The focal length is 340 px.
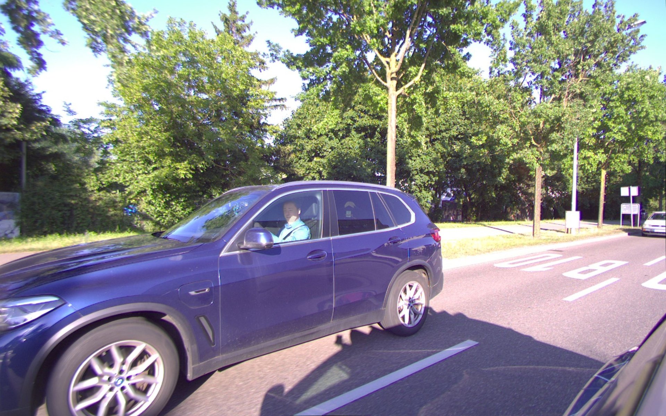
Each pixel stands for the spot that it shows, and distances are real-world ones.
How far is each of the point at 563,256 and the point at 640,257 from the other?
2224mm

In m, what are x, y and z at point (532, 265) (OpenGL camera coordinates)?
(5.17, -1.50, -8.70)

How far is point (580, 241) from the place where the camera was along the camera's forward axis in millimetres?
14626

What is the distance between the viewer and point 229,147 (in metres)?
17.9

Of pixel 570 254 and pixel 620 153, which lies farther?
pixel 620 153

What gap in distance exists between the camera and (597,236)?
16.1m

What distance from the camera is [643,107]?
1800cm

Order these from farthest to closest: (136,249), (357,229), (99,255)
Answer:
1. (357,229)
2. (136,249)
3. (99,255)

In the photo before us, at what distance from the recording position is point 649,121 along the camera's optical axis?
19.5m

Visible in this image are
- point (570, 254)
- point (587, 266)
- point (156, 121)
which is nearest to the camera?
point (587, 266)

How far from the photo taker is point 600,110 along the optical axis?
19.2 meters

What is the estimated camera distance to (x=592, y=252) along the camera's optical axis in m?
11.4

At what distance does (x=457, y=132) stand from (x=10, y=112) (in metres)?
26.1

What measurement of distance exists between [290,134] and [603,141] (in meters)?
20.5

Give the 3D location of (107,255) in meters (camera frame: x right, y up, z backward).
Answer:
(-1.75, -0.39, -2.73)

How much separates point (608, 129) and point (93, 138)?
3208cm

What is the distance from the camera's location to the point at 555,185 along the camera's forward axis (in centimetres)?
3847

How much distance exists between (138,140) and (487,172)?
78.7 feet

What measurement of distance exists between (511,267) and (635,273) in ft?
8.36

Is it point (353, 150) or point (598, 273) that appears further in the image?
point (353, 150)

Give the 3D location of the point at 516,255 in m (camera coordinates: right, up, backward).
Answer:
(5.69, -1.50, -10.44)

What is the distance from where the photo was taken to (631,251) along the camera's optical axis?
1157 centimetres

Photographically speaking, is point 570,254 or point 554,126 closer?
point 570,254
